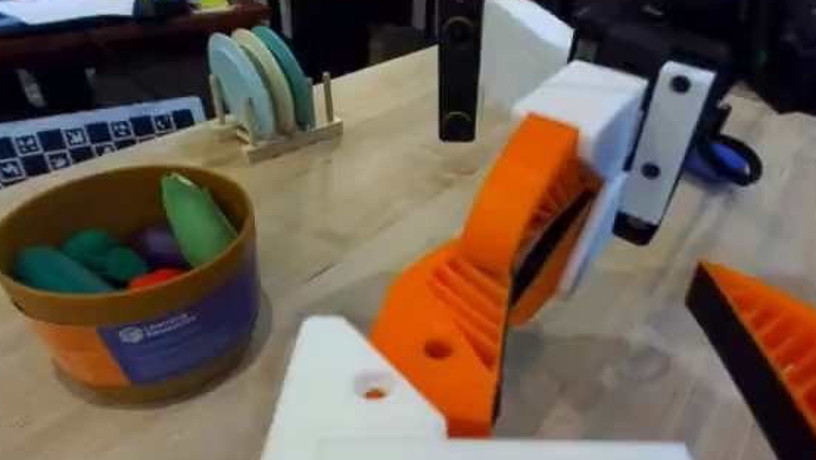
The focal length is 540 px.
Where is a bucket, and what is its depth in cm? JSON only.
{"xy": [143, 342], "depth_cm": 28.8}
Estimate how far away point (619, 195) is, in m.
0.24
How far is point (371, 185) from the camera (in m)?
0.56
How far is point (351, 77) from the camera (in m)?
0.81
